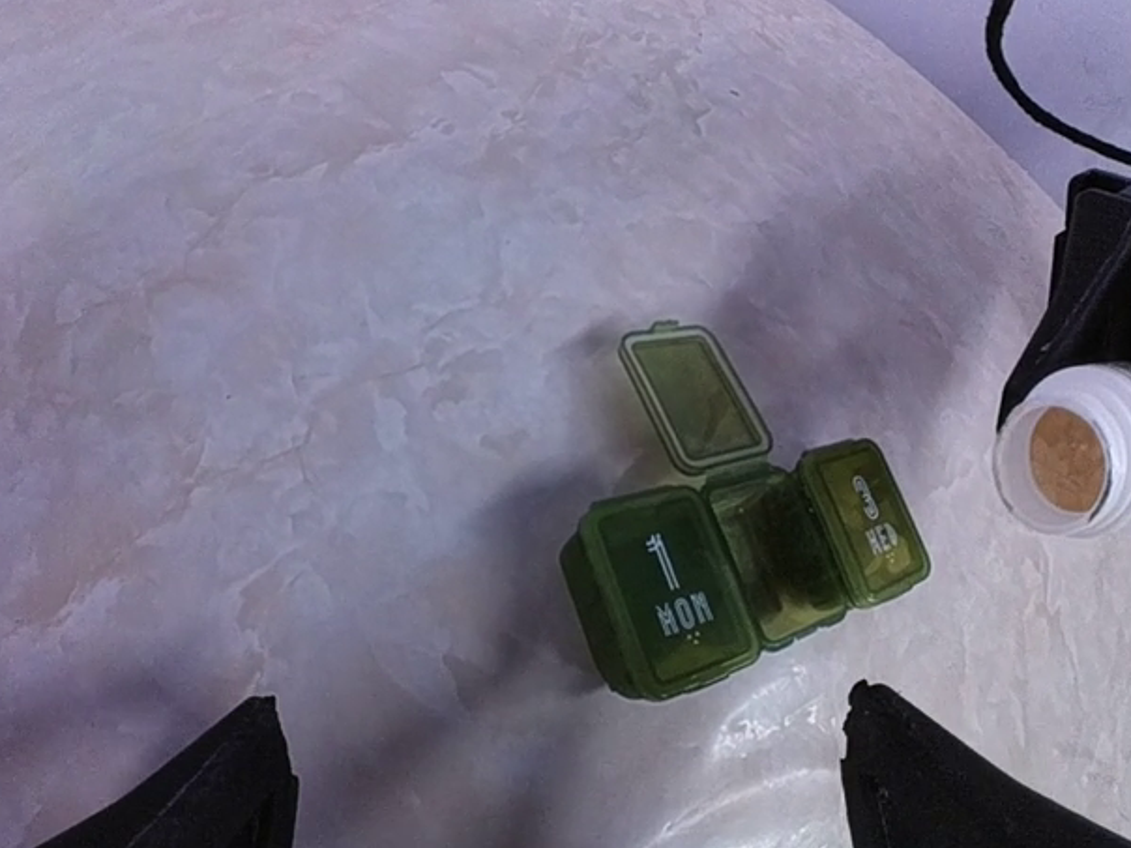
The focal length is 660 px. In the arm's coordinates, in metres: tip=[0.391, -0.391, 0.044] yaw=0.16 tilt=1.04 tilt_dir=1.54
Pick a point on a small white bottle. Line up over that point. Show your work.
Small white bottle: at (1073, 455)
Spot straight below the gripper: (514, 746)
Offset right in the image ≈ 0.074 m
Offset up in the image ≈ 0.032 m
Image right, in the arm's axes = (cos(yaw), sin(yaw)) = (cos(0.16), sin(0.16)) = (0.987, 0.159)
Image up, in the arm's axes = (-sin(yaw), cos(yaw)) = (-0.159, 0.987)
Move = offset right × image right + offset up × image up = 0.074 × (0.987, 0.159) + 0.032 × (-0.159, 0.987) = (0.068, 0.043) m
New position = tip + move = (0.391, -0.391) + (0.068, 0.043) = (0.459, -0.348) m
Distance to move = √(0.068² + 0.043²) = 0.080 m
Lined up already (within 0.02 m)? 0.080 ≥ 0.02, so no
